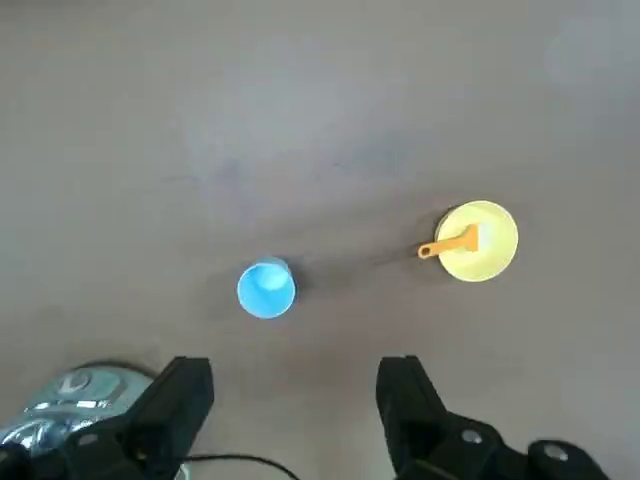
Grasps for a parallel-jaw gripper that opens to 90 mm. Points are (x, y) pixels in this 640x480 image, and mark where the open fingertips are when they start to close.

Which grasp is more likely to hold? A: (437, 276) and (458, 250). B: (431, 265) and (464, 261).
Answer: A

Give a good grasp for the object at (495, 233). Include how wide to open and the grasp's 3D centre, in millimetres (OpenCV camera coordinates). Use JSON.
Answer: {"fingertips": [[461, 252], [473, 195]], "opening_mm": 88, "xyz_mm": [219, -30, 586]}

